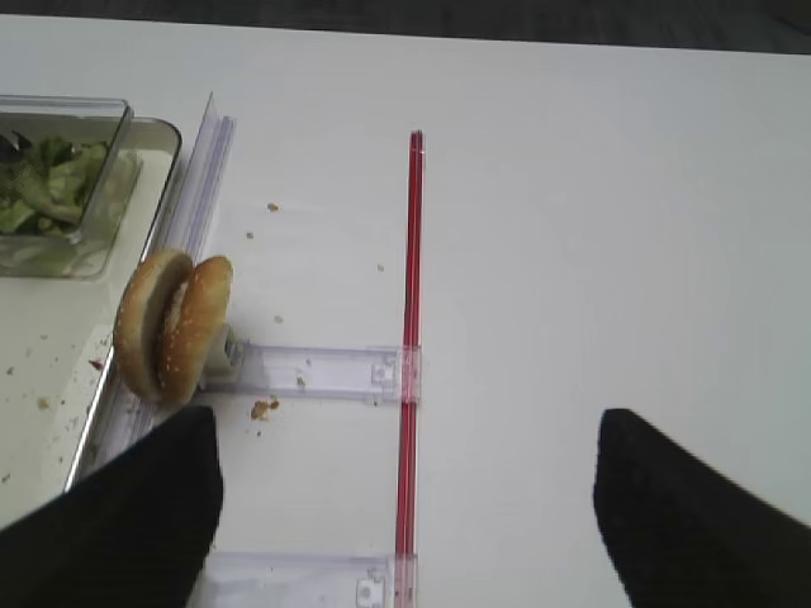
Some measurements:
Input: How far above or below the gripper's pointing line is the red strip near [407, 487] in the wrist camera image in inches? Roughly is fine.
Output: Target offset 7 in down.
Input: How far must I push the gripper forward so the fingertips line up with the red strip near [407, 487] in inches? Roughly is fine.
Output: That'd be 8 in.
